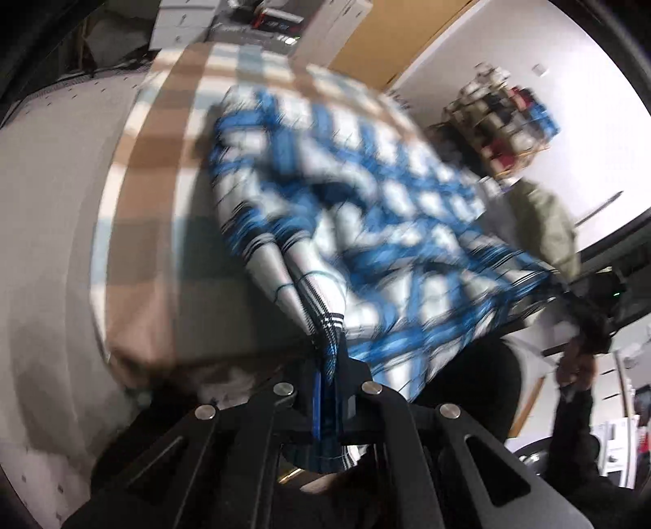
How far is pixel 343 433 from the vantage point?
0.211ft

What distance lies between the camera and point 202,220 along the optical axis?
0.618ft

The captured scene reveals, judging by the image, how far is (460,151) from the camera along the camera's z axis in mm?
1358

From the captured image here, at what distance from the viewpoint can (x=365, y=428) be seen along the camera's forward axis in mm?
65

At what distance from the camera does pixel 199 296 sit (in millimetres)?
168

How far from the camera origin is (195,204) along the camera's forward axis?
7.45 inches

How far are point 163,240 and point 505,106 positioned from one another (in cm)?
176.0

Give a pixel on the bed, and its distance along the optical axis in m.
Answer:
[163, 122], 0.196 m

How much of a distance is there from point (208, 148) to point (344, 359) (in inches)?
9.63

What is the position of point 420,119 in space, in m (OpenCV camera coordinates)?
(0.823, -1.378, 1.736)

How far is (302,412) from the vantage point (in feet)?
0.23

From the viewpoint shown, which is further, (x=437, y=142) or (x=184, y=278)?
(x=437, y=142)

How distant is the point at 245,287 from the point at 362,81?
2.41 m

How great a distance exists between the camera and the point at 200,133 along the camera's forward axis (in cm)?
21.7

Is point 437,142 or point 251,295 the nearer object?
point 251,295

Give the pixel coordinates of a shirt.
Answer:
(366, 211)

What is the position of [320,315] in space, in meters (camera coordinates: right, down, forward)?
(-0.002, 0.016, 0.109)

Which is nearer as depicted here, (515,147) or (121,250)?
(121,250)

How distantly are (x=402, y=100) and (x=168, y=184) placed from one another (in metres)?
2.47
